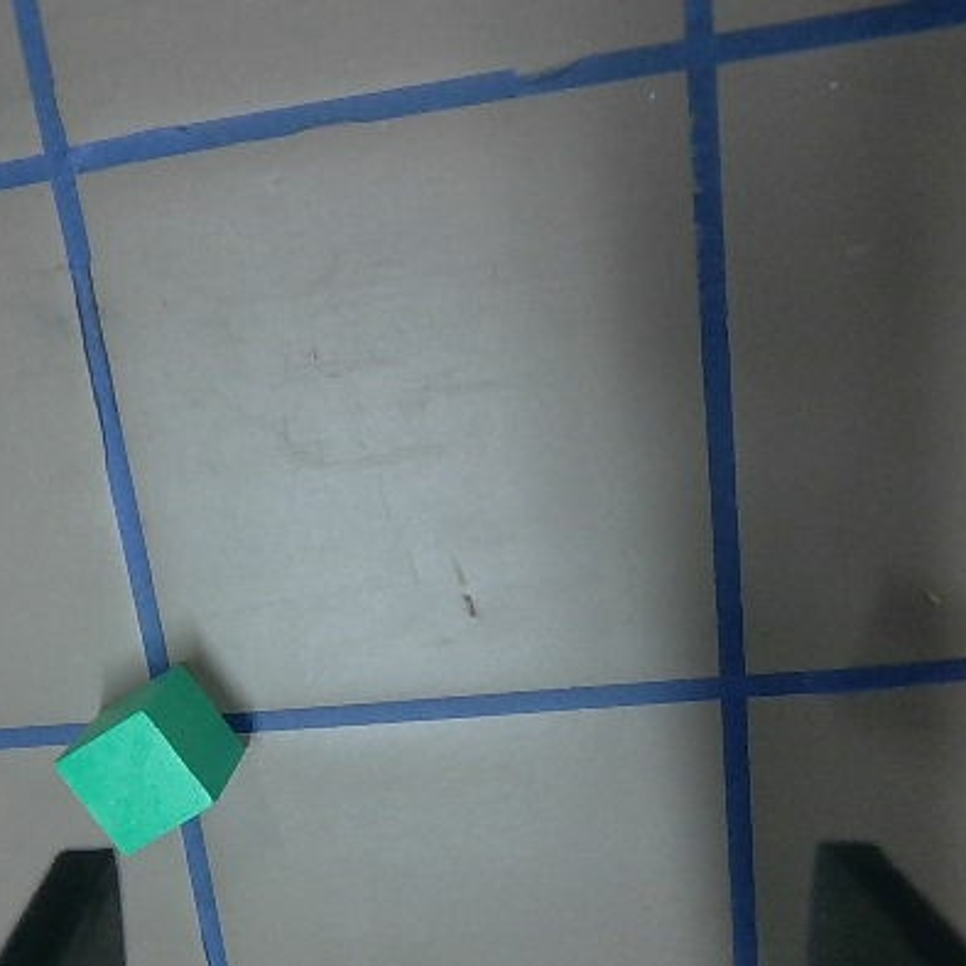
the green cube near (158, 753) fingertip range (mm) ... 308
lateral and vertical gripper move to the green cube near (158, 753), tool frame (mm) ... 105 left and 86 down
